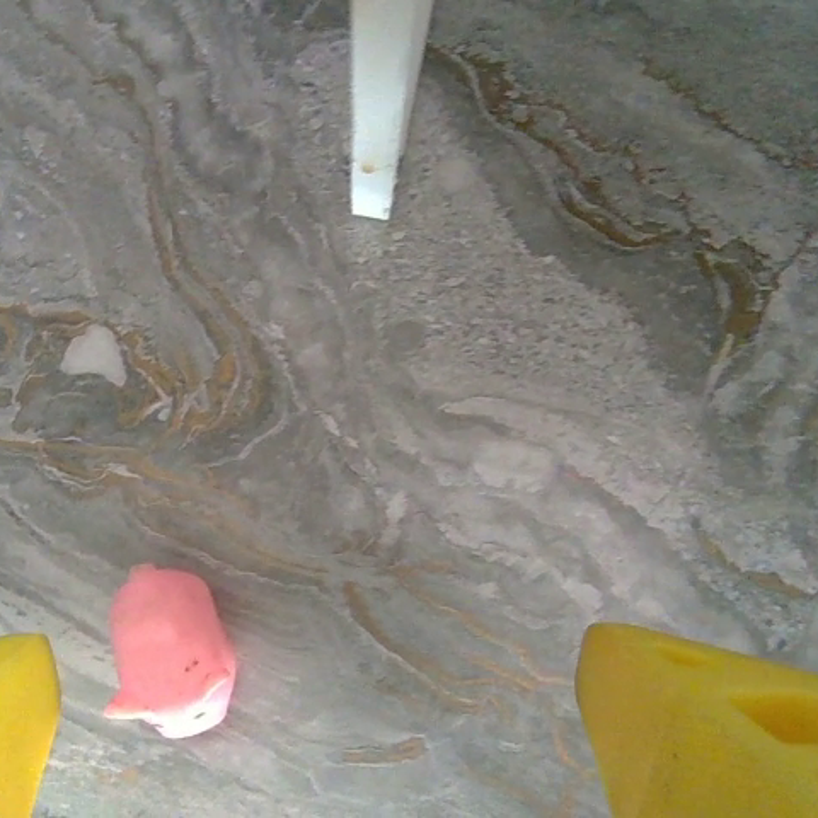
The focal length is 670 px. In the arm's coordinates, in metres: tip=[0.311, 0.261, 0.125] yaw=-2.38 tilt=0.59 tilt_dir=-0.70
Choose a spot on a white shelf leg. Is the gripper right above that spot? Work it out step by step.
White shelf leg: at (384, 101)
Going straight down, the gripper lands at: (344, 579)
Offset right in the image ≈ 0.014 m
Offset up in the image ≈ 0.109 m
Image right, in the arm's axes = (cos(yaw), sin(yaw)) = (cos(-2.38), sin(-2.38)) = (-0.724, -0.690)
Image up, in the arm's axes = (-sin(yaw), cos(yaw)) = (0.690, -0.724)
Move = offset right × image right + offset up × image up = 0.014 × (-0.724, -0.690) + 0.109 × (0.690, -0.724) = (0.065, -0.089) m
Target = tip + move = (0.311, 0.261) + (0.065, -0.089) = (0.376, 0.172) m
Distance to move = √(0.065² + (-0.089)²) = 0.110 m
Lined up (within 0.02 m)? 0.110 ≥ 0.02, so no
